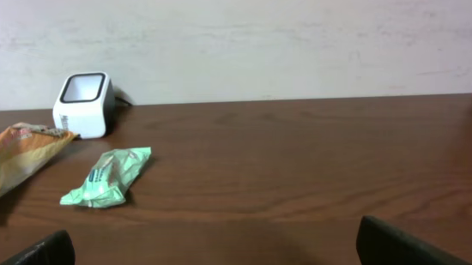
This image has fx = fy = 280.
**Question:** Find the distance between the white barcode scanner and the camera.
[a] 0.470 meters
[b] 3.121 meters
[c] 1.661 meters
[d] 0.884 meters
**Answer:** a

**Question:** What's the minimum gripper opening that fits around the white barcode scanner?
[a] 0.820 meters
[b] 0.410 meters
[c] 0.205 meters
[d] 0.103 meters
**Answer:** d

